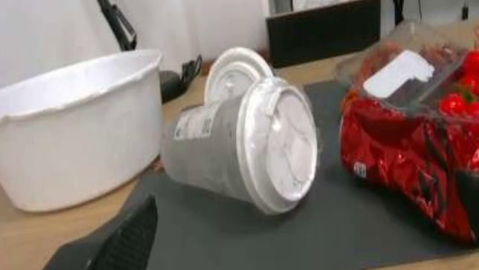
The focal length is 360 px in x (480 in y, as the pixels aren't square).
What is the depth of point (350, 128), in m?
0.318
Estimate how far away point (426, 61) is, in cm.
48.5
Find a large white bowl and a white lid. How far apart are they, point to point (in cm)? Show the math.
Large white bowl: pixel (63, 136), depth ≈ 35.5 cm
White lid: pixel (240, 67), depth ≈ 40.3 cm
Gap in the image plane ≈ 18.2 cm
Depth gap = 40.3 - 35.5 = 4.8 cm
Straight-line distance = √(gap in the image plane² + depth gap²) = √(18.2² + 4.8²) = 18.8 cm
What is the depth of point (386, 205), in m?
0.295
